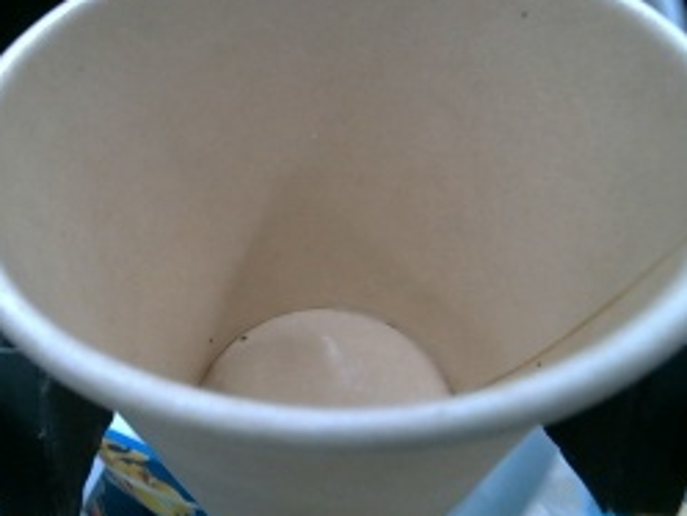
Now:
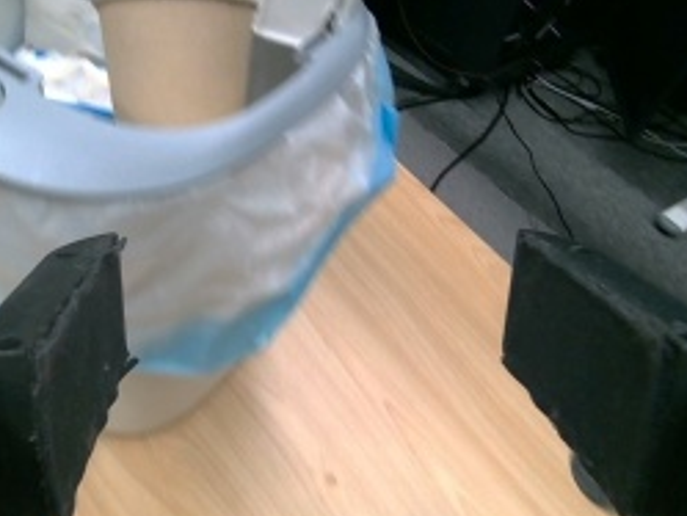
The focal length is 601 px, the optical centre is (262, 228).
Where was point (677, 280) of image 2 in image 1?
out of view
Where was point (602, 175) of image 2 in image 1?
out of view
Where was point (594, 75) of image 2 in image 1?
out of view
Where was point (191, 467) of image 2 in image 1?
out of view
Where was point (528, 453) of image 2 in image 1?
out of view
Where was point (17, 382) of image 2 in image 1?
on the gripper
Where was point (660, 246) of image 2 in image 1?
out of view
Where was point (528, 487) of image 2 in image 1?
out of view
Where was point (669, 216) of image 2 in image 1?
out of view
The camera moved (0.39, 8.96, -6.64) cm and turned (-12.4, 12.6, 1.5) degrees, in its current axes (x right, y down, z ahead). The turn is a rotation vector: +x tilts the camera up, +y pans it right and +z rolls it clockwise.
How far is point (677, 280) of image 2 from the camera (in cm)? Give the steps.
Same point in image 1: out of view, so can't triangulate
Depth by eye ~ 140.5 cm
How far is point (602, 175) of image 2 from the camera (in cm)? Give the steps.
Same point in image 1: out of view, so can't triangulate
Depth by eye ~ 161.6 cm
